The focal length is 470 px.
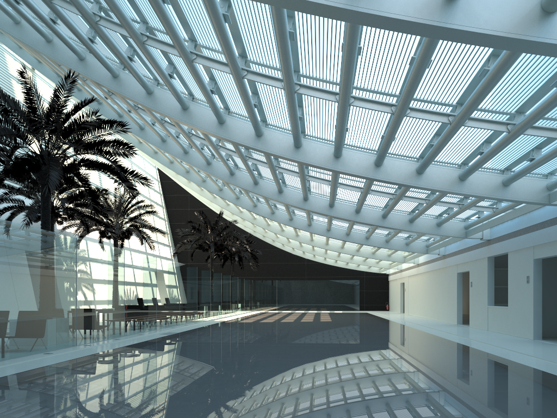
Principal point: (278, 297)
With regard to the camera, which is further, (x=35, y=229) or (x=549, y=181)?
(x=549, y=181)

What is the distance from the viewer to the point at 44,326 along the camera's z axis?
10.2m

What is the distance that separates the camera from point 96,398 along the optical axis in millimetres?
5821

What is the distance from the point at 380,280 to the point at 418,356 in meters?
32.2

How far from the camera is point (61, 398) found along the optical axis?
5.79 meters

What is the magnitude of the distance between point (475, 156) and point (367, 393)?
262 inches

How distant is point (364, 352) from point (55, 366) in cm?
632

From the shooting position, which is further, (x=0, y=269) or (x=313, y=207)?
(x=313, y=207)

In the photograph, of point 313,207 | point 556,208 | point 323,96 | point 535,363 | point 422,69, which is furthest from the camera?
point 313,207

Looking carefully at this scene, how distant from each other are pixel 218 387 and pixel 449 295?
17.8 m

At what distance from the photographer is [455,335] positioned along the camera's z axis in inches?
592

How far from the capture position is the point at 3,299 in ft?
29.2

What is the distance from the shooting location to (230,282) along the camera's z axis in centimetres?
3148

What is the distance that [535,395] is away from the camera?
5.98 meters

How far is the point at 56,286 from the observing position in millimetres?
10706

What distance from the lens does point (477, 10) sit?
15.6 ft

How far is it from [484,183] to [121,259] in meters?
10.1

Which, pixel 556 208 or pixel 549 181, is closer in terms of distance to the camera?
pixel 549 181

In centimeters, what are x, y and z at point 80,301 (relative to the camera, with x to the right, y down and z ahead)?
(-491, 11, 1178)

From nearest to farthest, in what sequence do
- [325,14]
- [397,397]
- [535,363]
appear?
[325,14]
[397,397]
[535,363]

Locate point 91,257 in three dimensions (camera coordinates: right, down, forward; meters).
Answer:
(-4.86, -1.04, 12.31)

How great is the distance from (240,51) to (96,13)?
2.74 meters

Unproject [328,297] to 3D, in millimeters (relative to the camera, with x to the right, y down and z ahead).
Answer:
(4247, 12, 40466)
